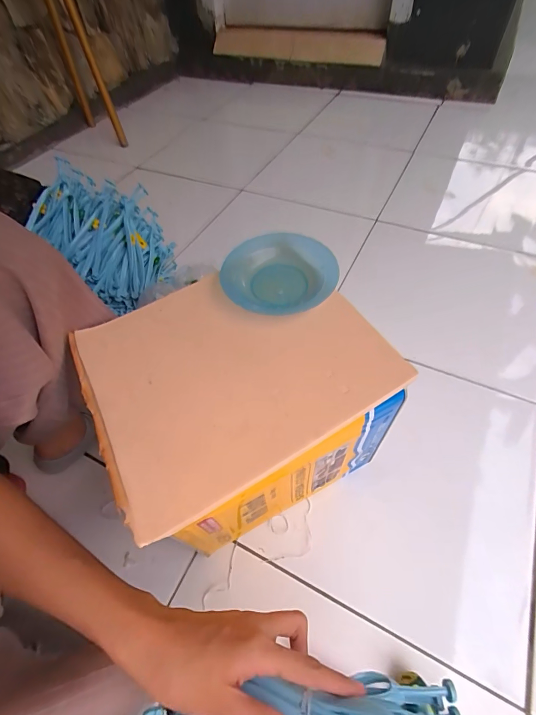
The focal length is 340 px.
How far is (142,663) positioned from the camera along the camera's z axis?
21.4 cm

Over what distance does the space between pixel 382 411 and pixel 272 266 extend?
207 millimetres

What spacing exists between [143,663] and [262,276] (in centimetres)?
34.9

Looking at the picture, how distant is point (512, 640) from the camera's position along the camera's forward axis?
39.7 cm

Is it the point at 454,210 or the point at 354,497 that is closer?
the point at 354,497

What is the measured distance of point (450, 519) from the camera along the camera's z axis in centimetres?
50.1

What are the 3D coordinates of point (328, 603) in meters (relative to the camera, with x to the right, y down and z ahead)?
(0.076, 0.307, 0.424)

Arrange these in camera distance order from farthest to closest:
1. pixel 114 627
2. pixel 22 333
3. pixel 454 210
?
pixel 454 210, pixel 22 333, pixel 114 627

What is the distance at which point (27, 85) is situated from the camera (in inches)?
40.33

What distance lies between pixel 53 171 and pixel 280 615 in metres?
1.424

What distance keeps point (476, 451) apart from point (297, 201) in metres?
0.725

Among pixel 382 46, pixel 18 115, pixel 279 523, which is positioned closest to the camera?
pixel 279 523

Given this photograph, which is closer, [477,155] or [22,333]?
[22,333]

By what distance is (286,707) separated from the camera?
0.751 feet

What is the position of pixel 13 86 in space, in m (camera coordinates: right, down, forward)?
(-0.744, -0.794, 0.999)

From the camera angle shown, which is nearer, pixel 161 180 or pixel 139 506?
pixel 139 506

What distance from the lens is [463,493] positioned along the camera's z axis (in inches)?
20.33

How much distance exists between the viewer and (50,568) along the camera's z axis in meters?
0.233

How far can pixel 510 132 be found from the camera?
3.986 feet

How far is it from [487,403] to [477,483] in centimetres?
13.3

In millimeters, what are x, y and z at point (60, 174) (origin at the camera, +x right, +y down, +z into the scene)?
(-405, -357, 666)

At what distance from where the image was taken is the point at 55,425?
0.394 m

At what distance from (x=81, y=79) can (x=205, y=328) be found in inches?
49.92
